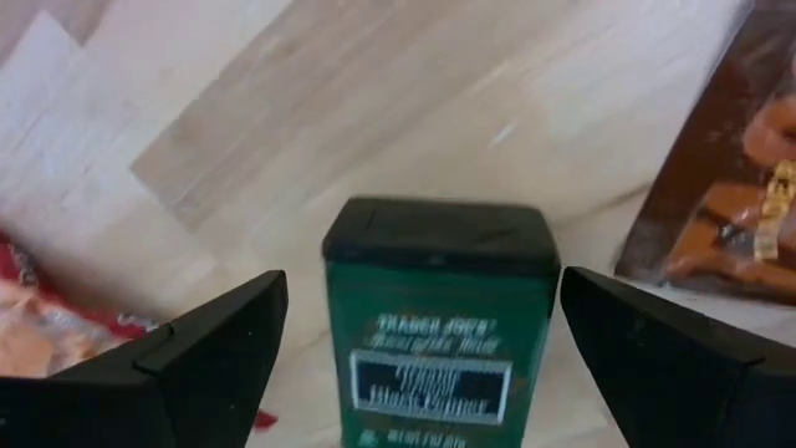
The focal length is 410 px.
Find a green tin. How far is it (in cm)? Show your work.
Pixel: (438, 316)
Endpoints: (330, 321), (549, 321)
Size in the image = 549 − 330 = 219 px
True size ≈ 5.6 cm
Distance from the camera = focal length × true size / size in the image = 410 × 5.6 / 219 = 10.5 cm
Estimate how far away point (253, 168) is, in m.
0.12
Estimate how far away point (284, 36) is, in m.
0.10
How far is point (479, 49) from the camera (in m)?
0.10
